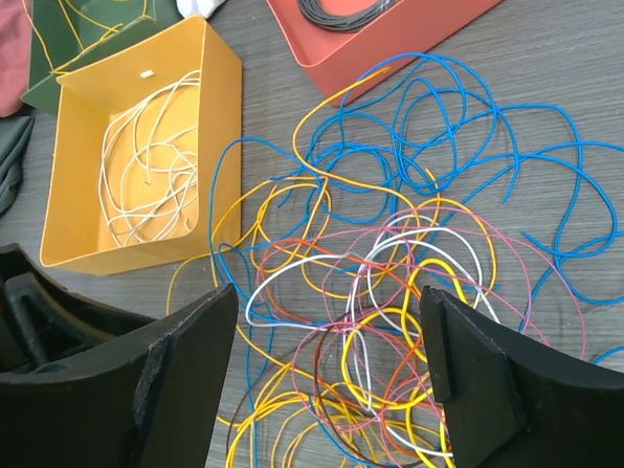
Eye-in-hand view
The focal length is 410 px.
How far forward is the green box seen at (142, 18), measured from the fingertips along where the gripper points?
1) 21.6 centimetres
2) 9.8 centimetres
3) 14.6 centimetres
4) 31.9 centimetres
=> 4
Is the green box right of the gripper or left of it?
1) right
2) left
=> 2
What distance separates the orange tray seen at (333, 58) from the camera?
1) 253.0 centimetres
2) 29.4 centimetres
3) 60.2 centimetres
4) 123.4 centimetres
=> 2
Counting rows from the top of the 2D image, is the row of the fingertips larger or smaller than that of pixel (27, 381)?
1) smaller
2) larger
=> 1
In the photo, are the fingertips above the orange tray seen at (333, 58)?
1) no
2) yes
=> 1
